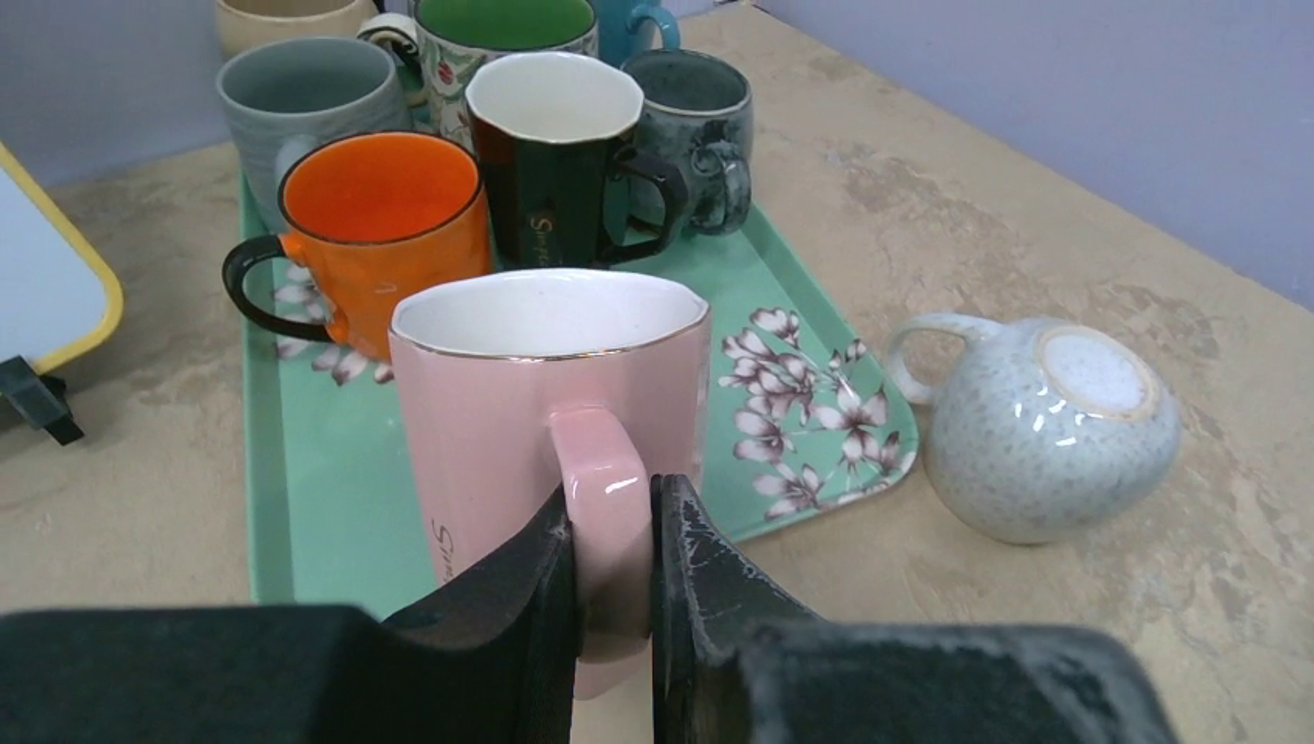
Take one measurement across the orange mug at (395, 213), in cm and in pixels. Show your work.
Physical size ~ 12.5 cm
Endpoints: (267, 328), (466, 151)
Size in the image = sqrt((466 - 267)**2 + (328 - 151)**2) = 266 px
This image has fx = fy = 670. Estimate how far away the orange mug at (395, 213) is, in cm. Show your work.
Depth = focal length * physical size / size in the image = 670 * 12.5 / 266 = 31.5 cm
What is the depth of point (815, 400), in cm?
35.8
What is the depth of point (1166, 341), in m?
0.424
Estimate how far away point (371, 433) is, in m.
0.318
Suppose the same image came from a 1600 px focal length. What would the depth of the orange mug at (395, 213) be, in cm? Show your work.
Depth = focal length * physical size / size in the image = 1600 * 12.5 / 266 = 75.2 cm
